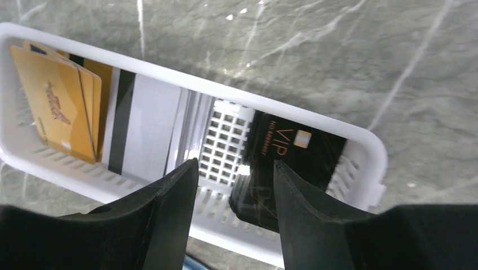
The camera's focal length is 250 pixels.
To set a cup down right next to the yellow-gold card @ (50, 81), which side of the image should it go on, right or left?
left

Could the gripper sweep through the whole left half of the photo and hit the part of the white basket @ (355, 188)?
no

